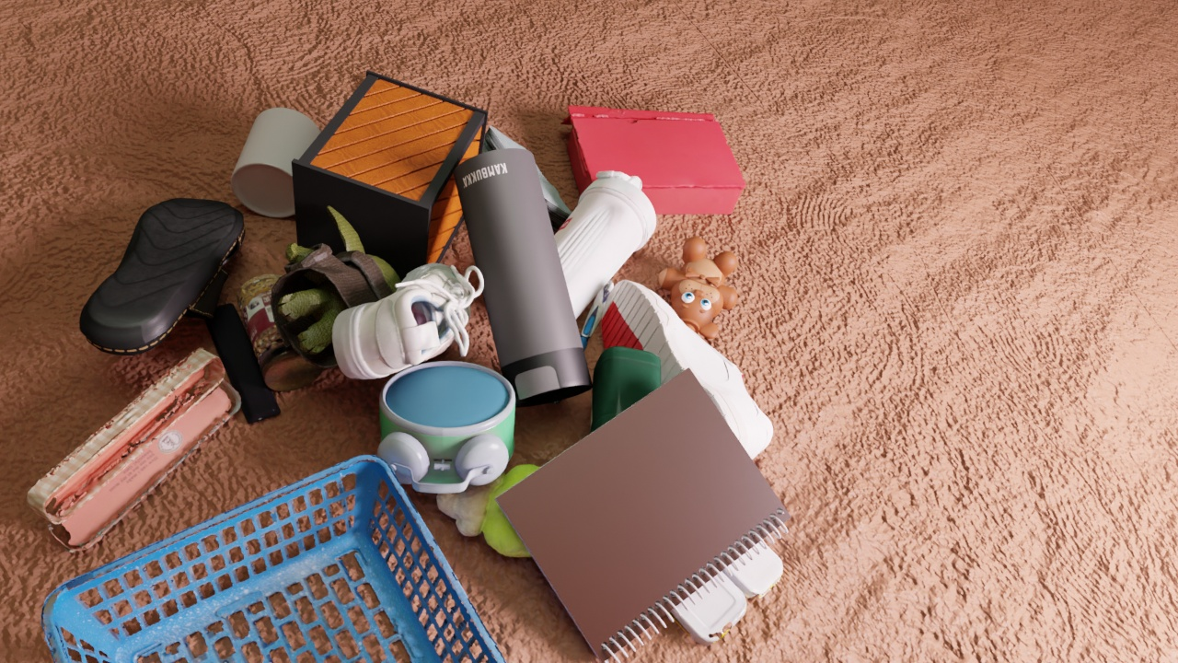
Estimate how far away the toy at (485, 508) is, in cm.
75.9
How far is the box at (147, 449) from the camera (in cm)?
70.9
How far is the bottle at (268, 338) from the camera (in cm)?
81.6
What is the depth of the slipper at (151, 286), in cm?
81.9
